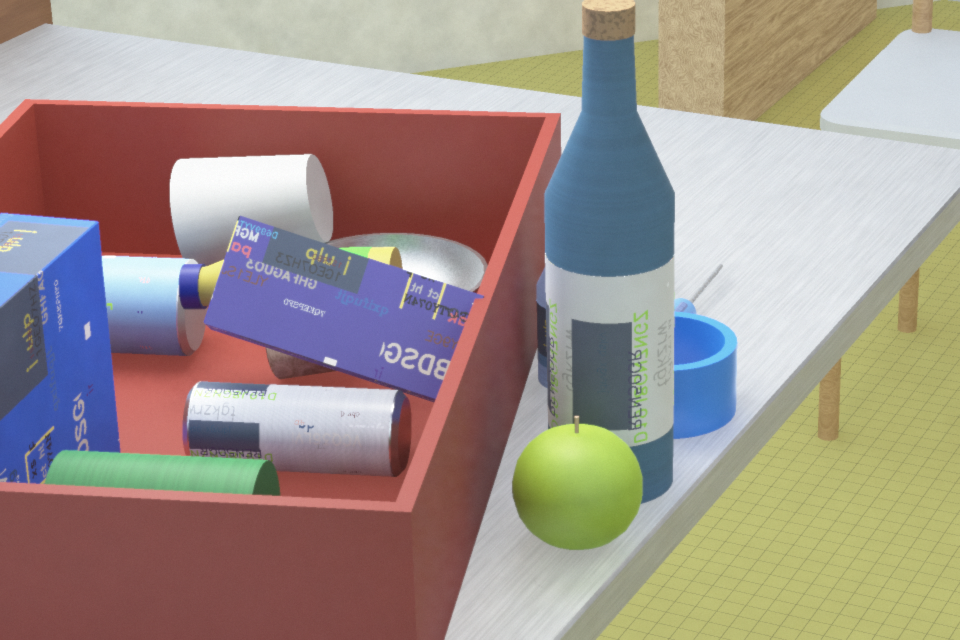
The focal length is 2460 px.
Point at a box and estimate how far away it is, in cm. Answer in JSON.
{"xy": [338, 309], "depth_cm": 145.4}
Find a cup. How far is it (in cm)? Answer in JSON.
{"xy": [248, 194], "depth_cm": 172.0}
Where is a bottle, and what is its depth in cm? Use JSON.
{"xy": [612, 260], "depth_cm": 140.4}
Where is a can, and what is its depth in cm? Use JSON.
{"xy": [300, 427], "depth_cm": 148.3}
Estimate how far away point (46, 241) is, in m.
1.43
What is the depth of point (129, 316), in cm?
164.2
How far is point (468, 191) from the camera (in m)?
1.78
